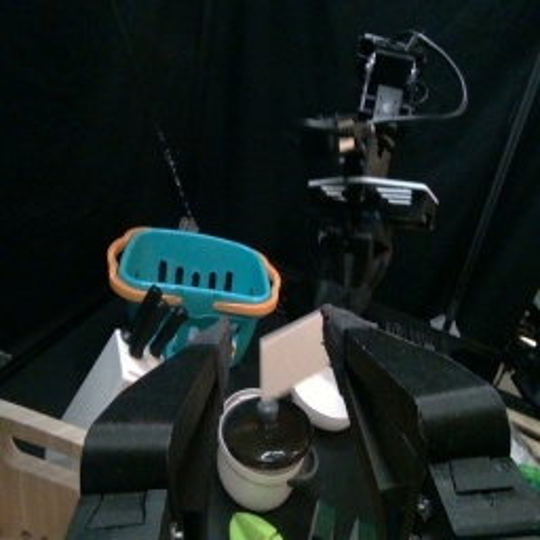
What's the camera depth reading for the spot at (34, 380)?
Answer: about 46.5 cm
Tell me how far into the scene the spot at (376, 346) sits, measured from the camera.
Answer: about 10.0 cm
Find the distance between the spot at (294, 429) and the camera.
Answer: about 39.2 cm
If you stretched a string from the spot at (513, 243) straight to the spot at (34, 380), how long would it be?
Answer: about 93.3 cm
